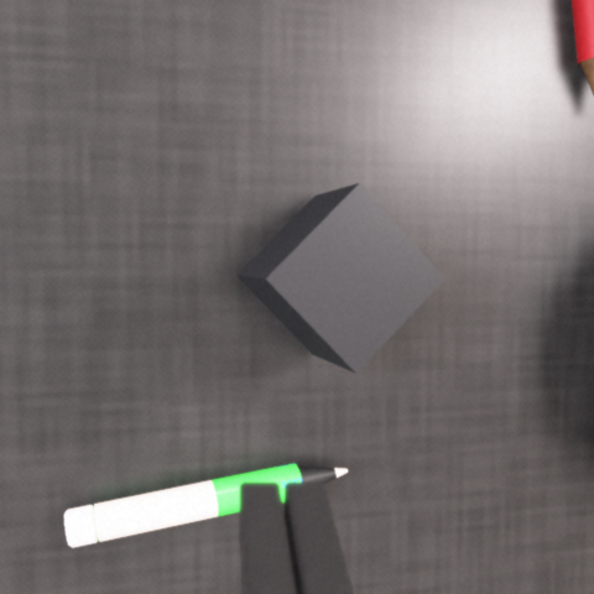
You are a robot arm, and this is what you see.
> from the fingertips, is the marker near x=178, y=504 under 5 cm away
no
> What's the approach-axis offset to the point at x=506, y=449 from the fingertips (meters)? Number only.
0.125
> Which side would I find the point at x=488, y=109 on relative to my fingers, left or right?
right
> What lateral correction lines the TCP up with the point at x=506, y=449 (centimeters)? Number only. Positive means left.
-9.6
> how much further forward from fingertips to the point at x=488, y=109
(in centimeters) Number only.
15.2
